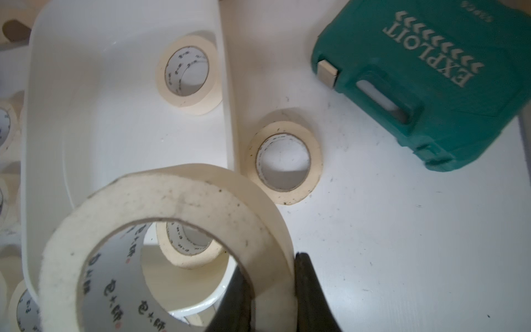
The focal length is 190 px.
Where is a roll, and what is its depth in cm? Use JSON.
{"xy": [279, 130], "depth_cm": 27.5}
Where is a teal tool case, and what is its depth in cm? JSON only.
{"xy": [443, 56], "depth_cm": 23.3}
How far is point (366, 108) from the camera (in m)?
0.265
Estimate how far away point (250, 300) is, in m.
0.073
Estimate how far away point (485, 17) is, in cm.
22.7
